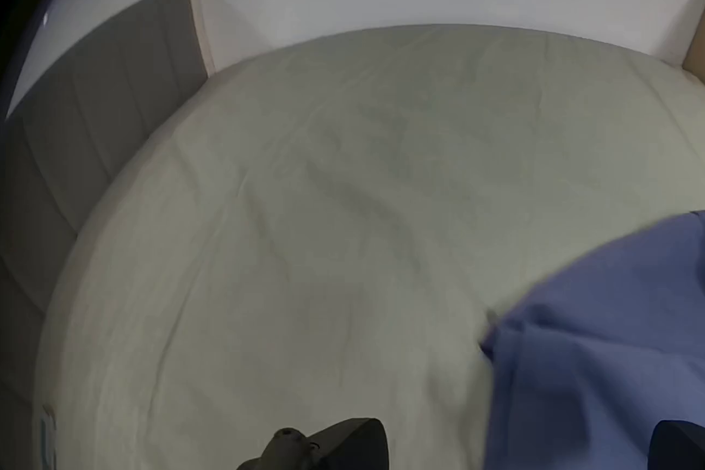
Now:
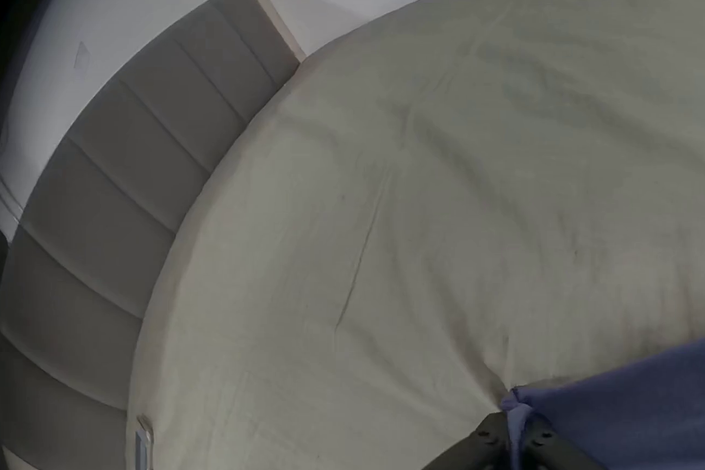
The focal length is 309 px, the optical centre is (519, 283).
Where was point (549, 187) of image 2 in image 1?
[295, 251]
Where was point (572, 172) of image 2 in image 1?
[313, 240]
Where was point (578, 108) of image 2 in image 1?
[342, 187]
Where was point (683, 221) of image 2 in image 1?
[365, 279]
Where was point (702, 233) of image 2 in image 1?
[374, 288]
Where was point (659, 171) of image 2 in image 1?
[367, 241]
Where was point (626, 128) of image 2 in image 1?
[364, 206]
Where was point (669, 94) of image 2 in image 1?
[416, 174]
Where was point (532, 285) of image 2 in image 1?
[266, 316]
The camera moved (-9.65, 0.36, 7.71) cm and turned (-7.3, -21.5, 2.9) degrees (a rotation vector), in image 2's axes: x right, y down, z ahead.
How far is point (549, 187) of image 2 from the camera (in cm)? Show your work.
In image 1: (295, 251)
Lens distortion: too large to triangulate
Depth by eye ~ 14.3 cm
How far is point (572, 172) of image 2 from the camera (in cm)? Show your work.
In image 1: (313, 240)
Lens distortion: too large to triangulate
Depth by eye ~ 14.4 cm
